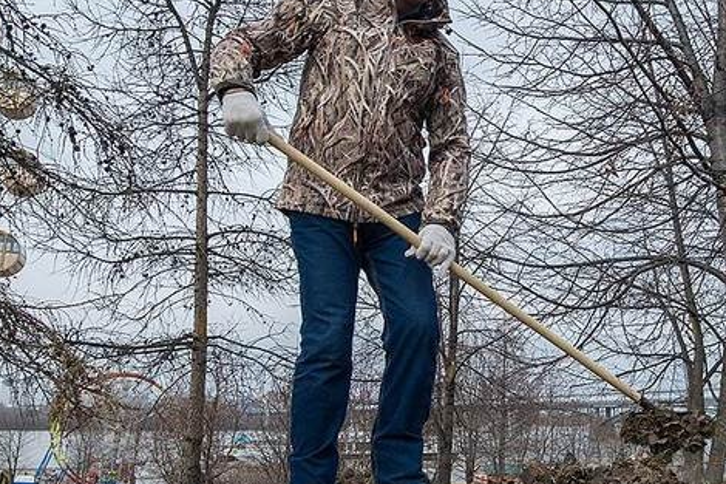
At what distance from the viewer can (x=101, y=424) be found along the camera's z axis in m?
6.68

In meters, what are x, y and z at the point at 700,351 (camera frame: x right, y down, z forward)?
(3.22, 1.05, 9.58)

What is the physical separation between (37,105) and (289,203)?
306 centimetres

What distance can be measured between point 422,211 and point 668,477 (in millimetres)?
1260

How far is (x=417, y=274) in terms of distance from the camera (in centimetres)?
351

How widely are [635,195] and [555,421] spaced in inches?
248

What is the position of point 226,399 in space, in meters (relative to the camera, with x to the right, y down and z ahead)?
(-1.30, 1.50, 9.76)

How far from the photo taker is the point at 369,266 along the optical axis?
364 centimetres

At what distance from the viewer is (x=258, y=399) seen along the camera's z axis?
32.7ft

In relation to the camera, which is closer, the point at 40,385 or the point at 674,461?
the point at 674,461

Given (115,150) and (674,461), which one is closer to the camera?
(674,461)

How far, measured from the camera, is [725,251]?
623cm

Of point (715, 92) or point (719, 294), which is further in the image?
point (719, 294)

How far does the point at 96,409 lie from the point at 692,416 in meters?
3.82

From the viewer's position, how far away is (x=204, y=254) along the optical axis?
27.7 ft

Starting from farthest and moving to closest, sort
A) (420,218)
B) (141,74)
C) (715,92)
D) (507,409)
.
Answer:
(507,409) > (141,74) > (715,92) > (420,218)

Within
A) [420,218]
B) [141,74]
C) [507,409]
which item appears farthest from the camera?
[507,409]

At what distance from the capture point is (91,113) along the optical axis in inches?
248

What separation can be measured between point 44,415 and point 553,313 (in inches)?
138

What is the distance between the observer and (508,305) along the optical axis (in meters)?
3.76

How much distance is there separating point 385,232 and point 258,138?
547 mm

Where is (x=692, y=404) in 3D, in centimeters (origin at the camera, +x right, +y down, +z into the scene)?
(283, 139, 862)

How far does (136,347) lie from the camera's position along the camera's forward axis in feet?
26.7
